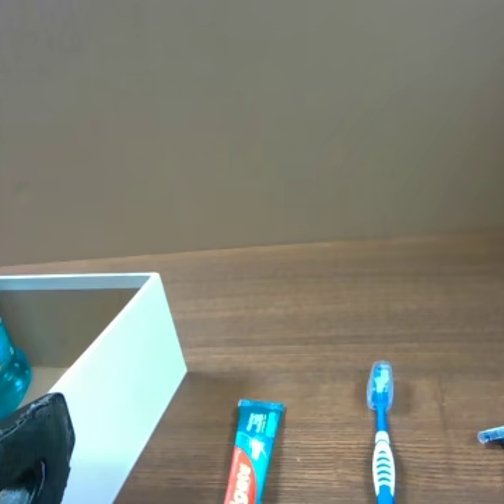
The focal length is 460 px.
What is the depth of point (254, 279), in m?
0.55
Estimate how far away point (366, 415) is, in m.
0.34
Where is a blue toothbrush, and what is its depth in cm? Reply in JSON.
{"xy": [381, 371], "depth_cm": 34.4}
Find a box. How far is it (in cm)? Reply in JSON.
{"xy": [88, 322], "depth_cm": 38.6}
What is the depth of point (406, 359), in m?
0.39
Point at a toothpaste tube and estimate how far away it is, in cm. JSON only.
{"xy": [259, 413], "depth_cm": 33.6}
